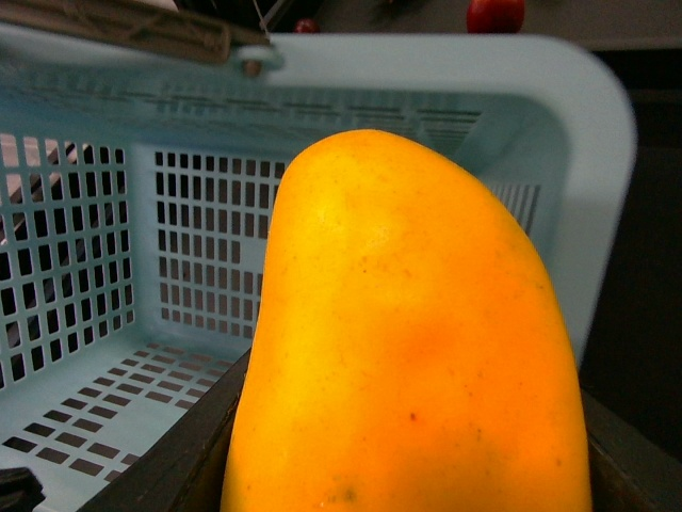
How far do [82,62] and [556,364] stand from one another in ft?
0.559

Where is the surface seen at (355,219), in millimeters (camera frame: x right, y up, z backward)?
(2, 7, -68)

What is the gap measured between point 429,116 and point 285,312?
122mm

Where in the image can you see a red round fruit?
(496, 14)

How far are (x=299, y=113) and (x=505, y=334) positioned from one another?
0.499 ft

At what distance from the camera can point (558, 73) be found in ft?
0.407

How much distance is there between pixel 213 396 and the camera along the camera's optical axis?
73 millimetres

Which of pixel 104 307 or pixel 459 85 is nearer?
pixel 459 85

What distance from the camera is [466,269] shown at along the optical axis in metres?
0.066

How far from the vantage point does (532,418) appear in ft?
0.207

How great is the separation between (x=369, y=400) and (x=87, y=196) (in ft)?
1.207

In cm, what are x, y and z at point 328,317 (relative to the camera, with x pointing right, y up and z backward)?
(-0.2, -0.8, -6.4)

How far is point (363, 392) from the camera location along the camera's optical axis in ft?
0.200

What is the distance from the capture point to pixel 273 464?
2.39 inches

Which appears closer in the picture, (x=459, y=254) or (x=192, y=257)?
(x=459, y=254)

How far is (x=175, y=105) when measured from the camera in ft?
0.709

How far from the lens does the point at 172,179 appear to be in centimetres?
39.4

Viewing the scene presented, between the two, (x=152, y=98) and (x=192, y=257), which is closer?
(x=152, y=98)
